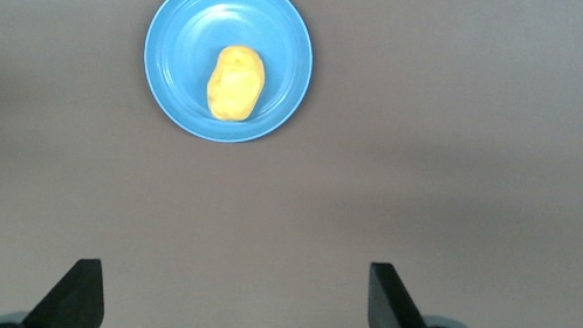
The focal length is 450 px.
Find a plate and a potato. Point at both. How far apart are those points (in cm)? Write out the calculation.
Plate: pixel (173, 46), depth ≈ 54.2 cm
Potato: pixel (237, 82), depth ≈ 51.0 cm
Offset in the image plane ≈ 9.0 cm
Depth offset = 54.2 − 51.0 = 3.2 cm
Straight-line distance = √(offset in the image plane² + depth offset²) = √(9.0² + 3.2²) = 9.6 cm
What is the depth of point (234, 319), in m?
0.61
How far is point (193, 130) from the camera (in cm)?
55.2
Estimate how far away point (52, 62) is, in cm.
56.0
